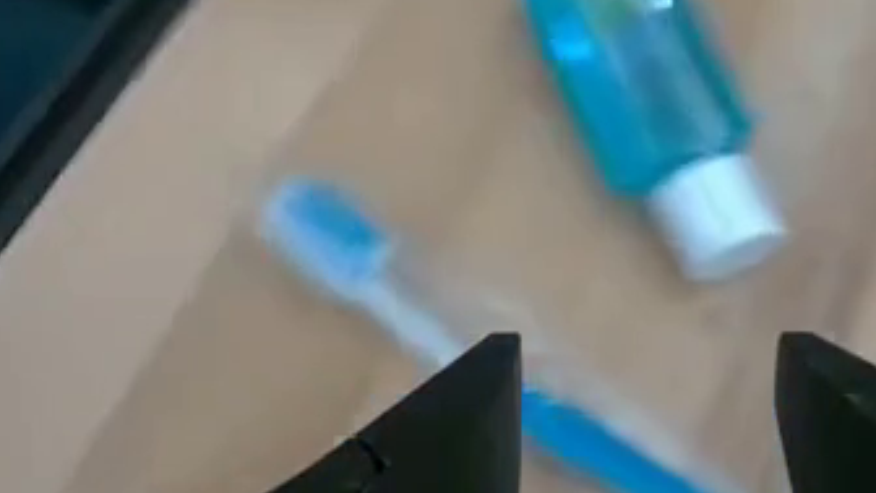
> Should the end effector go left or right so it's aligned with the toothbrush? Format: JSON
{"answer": "left"}
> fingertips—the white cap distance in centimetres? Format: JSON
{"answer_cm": 7.4}
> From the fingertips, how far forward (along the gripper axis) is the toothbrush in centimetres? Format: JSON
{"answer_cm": 7.1}
